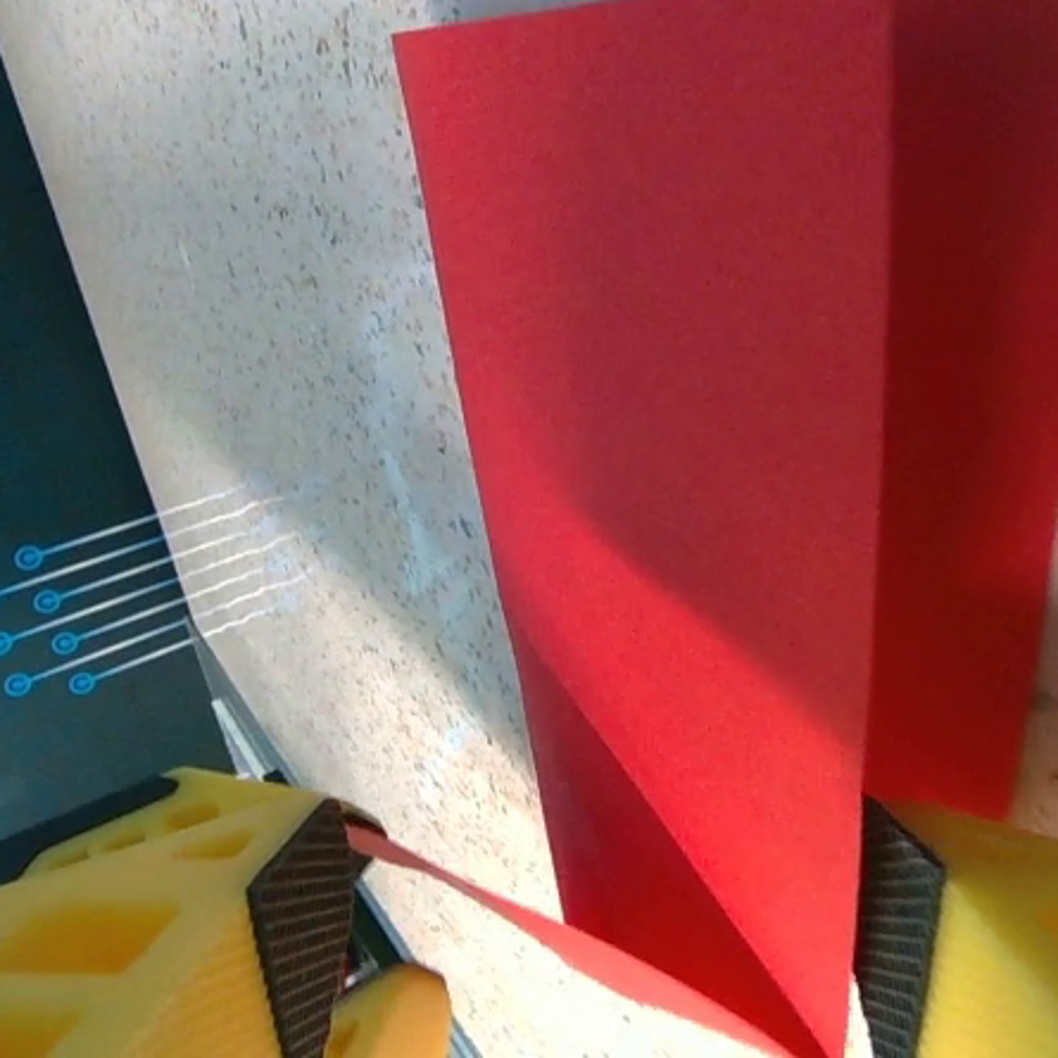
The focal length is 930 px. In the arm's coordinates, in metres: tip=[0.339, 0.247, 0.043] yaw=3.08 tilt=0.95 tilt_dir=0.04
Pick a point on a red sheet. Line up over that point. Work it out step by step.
Red sheet: at (764, 227)
Going straight down, the gripper lands at: (748, 749)
Gap right in the picture ≈ -0.006 m
Gap up in the picture ≈ 0.056 m
Picture right, in the arm's axes = (cos(yaw), sin(yaw)) = (cos(3.08), sin(3.08)) = (-0.998, 0.062)
Picture up, in the arm's axes = (-sin(yaw), cos(yaw)) = (-0.062, -0.998)
Move = gap right × picture right + gap up × picture up = -0.006 × (-0.998, 0.062) + 0.056 × (-0.062, -0.998) = (0.003, -0.056) m
Target = tip + move = (0.339, 0.247) + (0.003, -0.056) = (0.342, 0.191) m
Distance to move = √(0.003² + (-0.056)²) = 0.056 m
Lined up before the move (within 0.02 m)? 0.056 ≥ 0.02, so no
